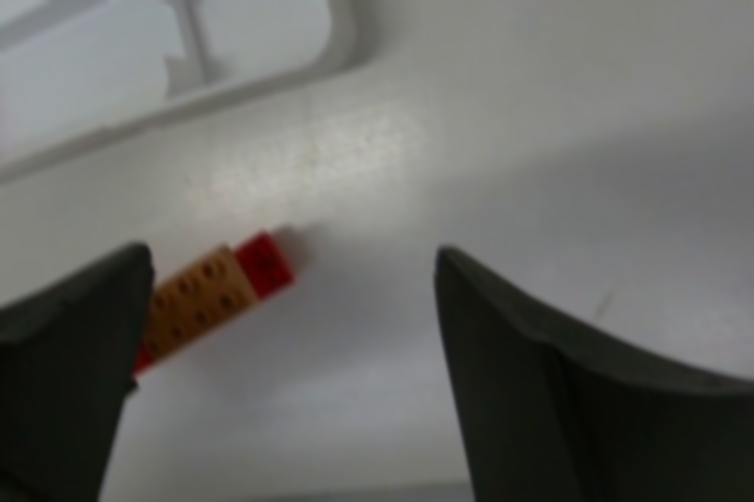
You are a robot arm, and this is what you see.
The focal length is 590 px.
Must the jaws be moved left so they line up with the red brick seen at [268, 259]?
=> Yes
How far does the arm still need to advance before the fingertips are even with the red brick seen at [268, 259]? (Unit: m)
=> 0.084 meters
